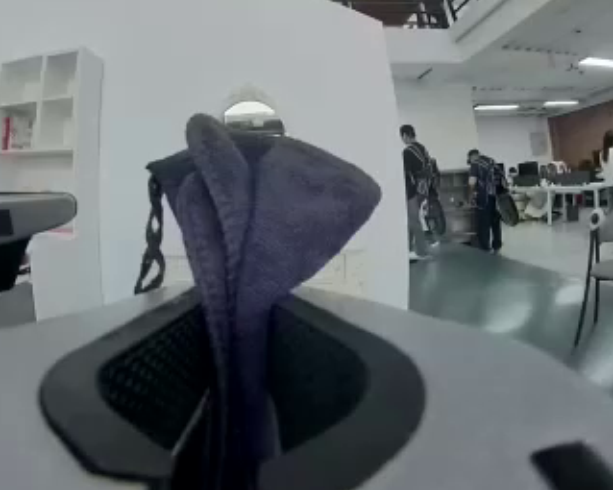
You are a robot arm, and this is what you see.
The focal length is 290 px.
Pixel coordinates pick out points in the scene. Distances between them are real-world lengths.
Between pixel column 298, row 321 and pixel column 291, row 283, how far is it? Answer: Roughly 1.5cm in a straight line.
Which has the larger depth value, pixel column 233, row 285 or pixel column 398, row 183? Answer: The more distant is pixel column 398, row 183.
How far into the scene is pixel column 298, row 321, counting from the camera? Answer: I'd estimate 9.1cm.
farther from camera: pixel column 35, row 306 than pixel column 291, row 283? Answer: Yes.
